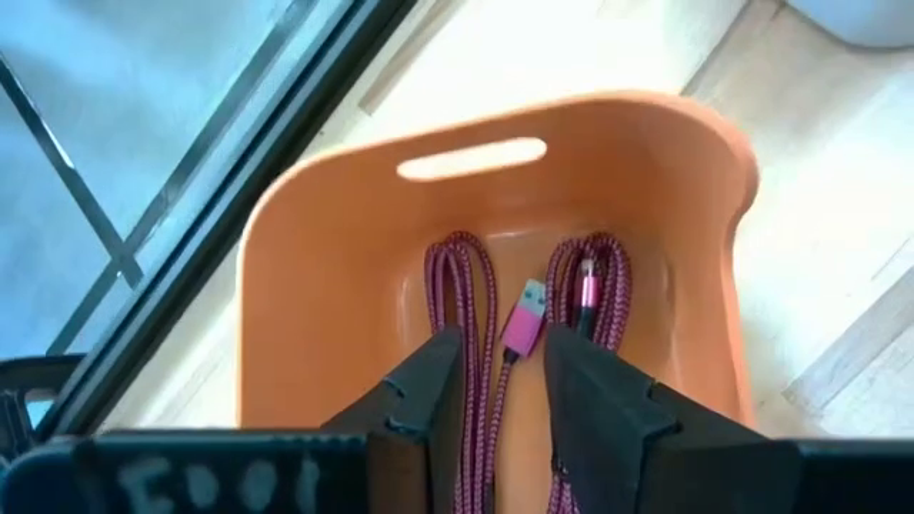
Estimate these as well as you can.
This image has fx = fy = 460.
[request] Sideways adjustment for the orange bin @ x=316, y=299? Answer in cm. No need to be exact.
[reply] 6 centimetres to the left
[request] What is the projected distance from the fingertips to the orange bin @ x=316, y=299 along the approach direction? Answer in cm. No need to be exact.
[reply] About 6 centimetres
